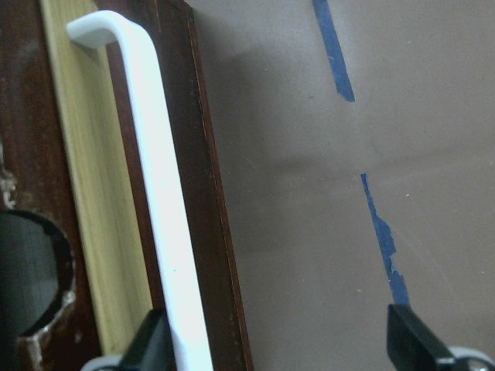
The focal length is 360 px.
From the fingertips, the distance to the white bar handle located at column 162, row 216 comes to 7.2cm.
